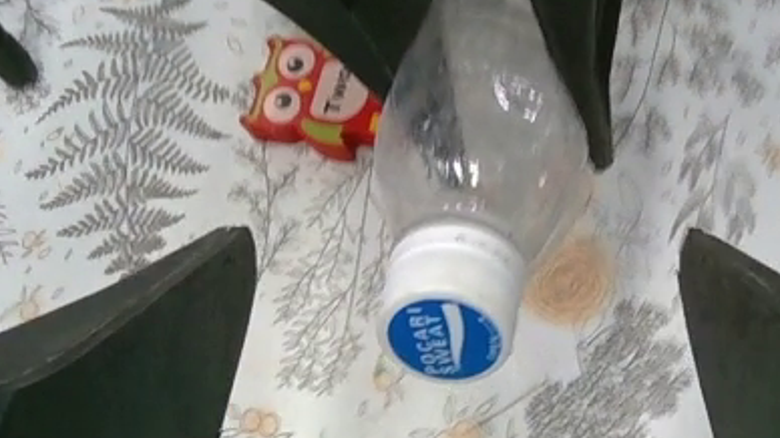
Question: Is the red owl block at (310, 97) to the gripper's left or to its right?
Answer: Confirmed: left.

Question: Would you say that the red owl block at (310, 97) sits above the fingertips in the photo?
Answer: Yes.

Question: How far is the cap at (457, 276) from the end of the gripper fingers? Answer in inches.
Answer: That's about 0.6 in.

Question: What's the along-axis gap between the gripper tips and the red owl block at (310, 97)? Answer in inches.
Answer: 6.8 in more.

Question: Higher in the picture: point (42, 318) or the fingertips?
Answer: In the picture, the fingertips appear higher than point (42, 318).

